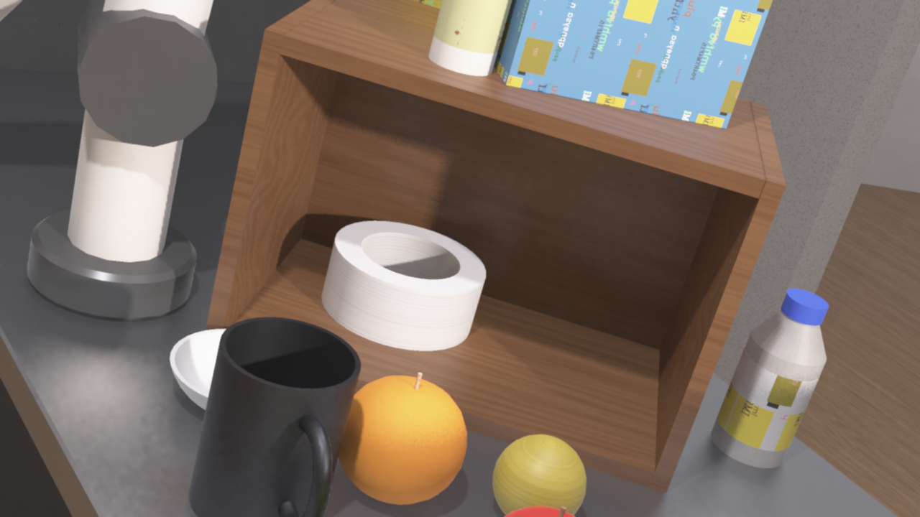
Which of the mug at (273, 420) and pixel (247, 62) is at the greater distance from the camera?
pixel (247, 62)
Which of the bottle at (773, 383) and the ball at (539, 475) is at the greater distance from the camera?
the bottle
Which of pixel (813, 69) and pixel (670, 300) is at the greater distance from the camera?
pixel (813, 69)
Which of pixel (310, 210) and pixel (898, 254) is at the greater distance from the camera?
pixel (898, 254)
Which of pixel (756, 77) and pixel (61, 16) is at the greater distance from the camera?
pixel (756, 77)
